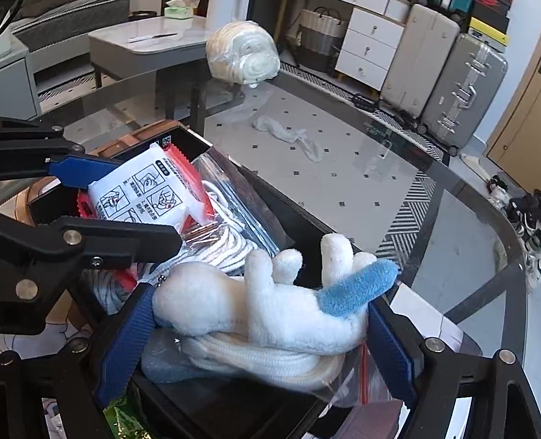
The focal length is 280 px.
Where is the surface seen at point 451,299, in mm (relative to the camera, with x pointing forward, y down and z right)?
(233, 81, 183)

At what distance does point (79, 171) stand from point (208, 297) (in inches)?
3.68

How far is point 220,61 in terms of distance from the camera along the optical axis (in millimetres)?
386

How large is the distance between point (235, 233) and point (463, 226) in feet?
1.072

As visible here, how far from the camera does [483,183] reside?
136.5cm

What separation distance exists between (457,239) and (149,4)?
341.6cm

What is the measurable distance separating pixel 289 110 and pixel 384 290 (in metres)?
0.356

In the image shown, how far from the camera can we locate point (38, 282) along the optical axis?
0.202 ft

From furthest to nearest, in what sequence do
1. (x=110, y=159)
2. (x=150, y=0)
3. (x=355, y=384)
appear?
1. (x=150, y=0)
2. (x=110, y=159)
3. (x=355, y=384)

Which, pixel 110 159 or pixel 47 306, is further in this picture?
pixel 110 159

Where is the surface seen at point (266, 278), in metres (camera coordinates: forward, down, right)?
(0.097, 0.020, -0.001)

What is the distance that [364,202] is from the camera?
29.7 cm

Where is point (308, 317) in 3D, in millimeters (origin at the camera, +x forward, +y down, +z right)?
(95, 35, 14)

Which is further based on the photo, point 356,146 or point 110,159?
point 356,146

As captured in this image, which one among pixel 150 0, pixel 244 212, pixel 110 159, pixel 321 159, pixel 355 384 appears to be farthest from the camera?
pixel 150 0

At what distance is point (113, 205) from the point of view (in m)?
0.121

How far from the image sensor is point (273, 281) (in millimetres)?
106

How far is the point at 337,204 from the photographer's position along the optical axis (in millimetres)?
285

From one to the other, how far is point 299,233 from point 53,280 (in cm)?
12.5

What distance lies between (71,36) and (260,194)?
184.0cm

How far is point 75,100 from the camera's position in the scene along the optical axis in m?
0.324

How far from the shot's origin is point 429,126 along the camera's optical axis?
148.6 centimetres

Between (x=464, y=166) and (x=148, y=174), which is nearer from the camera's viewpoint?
(x=148, y=174)
